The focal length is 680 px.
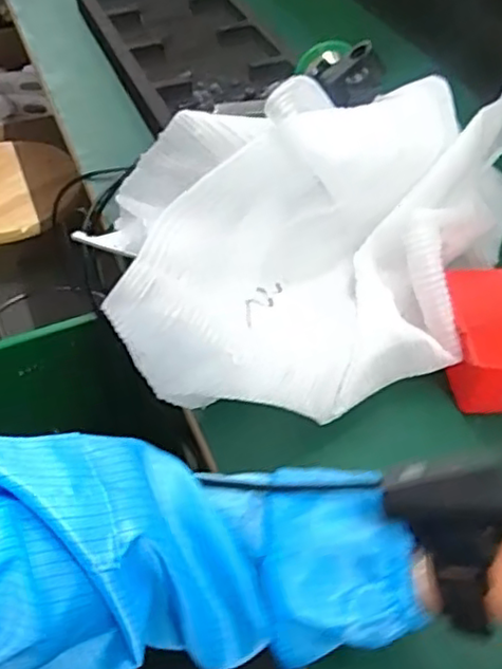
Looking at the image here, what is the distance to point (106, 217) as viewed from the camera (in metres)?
0.730

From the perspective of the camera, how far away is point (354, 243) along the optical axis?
0.603 meters

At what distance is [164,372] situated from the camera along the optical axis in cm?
46.1

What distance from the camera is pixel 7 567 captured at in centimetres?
26.6

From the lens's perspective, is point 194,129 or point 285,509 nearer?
point 285,509

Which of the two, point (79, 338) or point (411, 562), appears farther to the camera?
point (79, 338)

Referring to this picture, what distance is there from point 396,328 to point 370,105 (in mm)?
187

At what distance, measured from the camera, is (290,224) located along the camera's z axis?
584 mm

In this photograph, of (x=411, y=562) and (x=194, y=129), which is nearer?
(x=411, y=562)

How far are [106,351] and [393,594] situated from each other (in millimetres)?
579

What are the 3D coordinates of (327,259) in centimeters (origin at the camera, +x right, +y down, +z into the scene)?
(6.7, -6.5, 60.7)

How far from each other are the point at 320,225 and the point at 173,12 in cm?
63.0

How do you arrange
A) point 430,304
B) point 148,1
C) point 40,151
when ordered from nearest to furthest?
point 430,304, point 148,1, point 40,151

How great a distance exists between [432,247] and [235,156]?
16.8 centimetres

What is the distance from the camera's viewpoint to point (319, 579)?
333 mm

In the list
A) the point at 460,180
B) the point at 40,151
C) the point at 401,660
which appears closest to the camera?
the point at 401,660

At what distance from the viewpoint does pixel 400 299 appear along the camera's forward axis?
595 mm

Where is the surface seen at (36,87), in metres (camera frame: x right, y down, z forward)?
(-0.519, -0.596, 1.665)

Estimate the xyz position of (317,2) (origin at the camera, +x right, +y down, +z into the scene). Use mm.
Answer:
(104, -519, 1102)

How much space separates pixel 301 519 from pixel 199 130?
32.8cm

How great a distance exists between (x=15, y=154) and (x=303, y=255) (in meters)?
0.937

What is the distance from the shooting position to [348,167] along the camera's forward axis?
0.564 meters

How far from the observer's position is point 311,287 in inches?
23.05
